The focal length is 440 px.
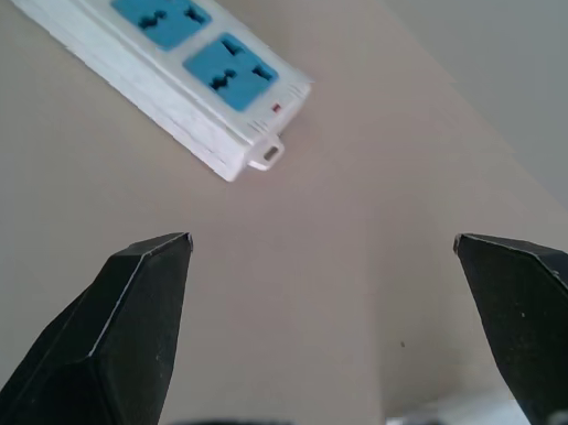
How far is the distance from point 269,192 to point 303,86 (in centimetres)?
6.0

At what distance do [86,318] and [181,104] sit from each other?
0.507 feet

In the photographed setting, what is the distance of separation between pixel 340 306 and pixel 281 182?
75 millimetres

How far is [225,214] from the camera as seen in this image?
0.222 meters

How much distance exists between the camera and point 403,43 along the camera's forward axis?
0.345m

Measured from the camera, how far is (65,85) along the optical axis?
213 millimetres

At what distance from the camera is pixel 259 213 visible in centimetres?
23.1

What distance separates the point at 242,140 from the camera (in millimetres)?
202

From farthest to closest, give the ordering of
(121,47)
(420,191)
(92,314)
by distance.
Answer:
(420,191) > (121,47) > (92,314)

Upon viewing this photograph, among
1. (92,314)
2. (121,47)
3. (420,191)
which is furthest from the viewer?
(420,191)

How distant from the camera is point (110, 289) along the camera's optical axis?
0.069m

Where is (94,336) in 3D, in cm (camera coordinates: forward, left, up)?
(6.2, 2.7, -1.7)

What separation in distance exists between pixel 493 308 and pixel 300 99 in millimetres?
166

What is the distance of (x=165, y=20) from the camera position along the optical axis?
207 millimetres

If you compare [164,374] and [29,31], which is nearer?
[164,374]

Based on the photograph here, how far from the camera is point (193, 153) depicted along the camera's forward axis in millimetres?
225

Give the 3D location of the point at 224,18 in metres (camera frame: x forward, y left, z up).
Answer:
(0.223, 0.031, 0.101)

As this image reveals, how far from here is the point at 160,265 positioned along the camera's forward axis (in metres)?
0.083

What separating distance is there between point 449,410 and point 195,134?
197 millimetres

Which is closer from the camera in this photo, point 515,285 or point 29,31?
point 515,285

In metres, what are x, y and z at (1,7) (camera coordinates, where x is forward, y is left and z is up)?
(0.215, 0.141, 0.103)

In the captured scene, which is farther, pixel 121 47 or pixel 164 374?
pixel 121 47

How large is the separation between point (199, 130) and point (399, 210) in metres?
0.137
